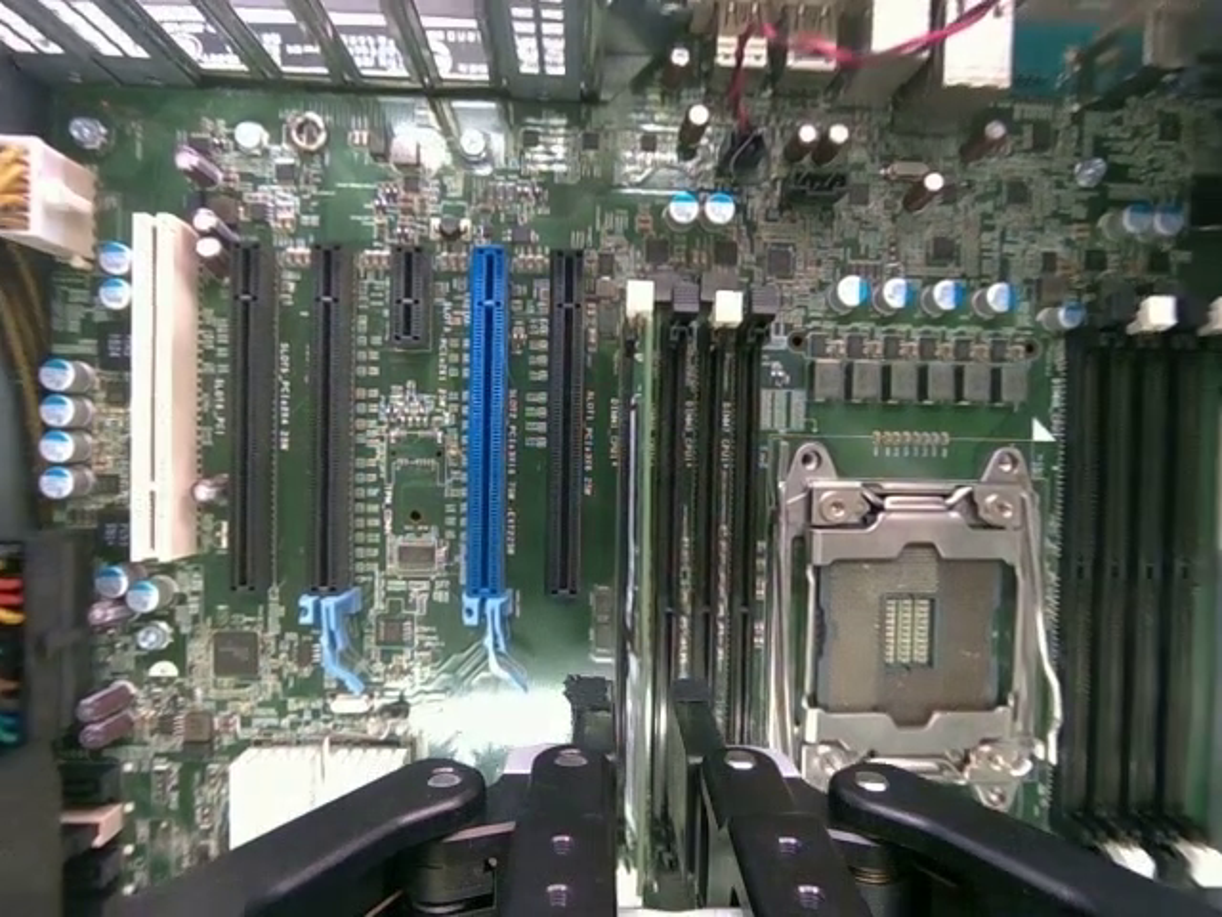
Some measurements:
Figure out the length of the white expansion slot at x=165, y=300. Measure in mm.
Somewhere around 85 mm.
